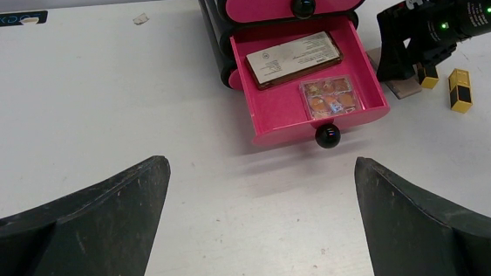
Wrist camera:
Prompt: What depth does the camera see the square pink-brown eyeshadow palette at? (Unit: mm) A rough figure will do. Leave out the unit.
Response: 444

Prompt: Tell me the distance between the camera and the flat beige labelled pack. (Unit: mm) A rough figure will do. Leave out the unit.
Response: 453

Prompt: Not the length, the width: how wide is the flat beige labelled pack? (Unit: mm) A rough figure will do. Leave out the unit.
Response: 50

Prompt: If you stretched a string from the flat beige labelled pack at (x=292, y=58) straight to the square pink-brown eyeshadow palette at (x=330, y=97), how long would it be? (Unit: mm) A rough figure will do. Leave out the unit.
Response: 73

